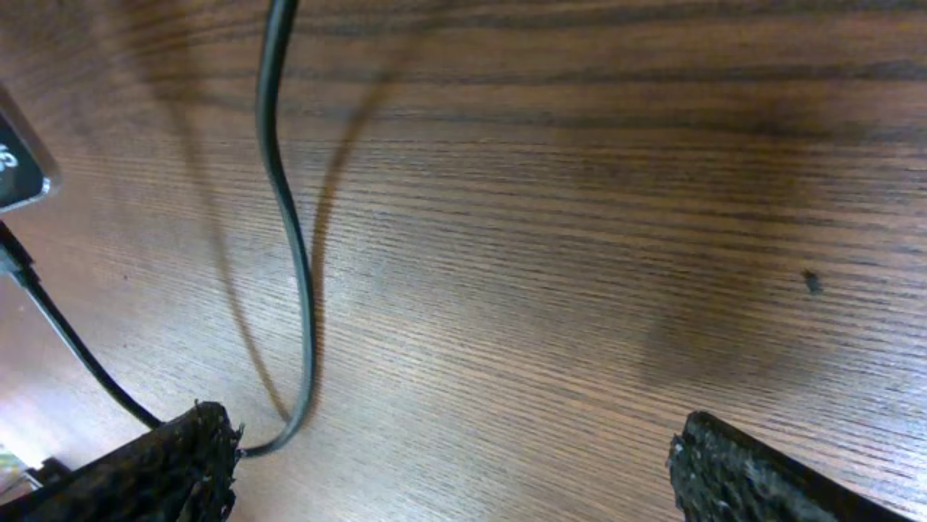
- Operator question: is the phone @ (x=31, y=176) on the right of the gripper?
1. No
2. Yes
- 1
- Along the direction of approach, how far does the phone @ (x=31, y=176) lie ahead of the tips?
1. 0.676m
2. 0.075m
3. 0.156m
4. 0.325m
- 2
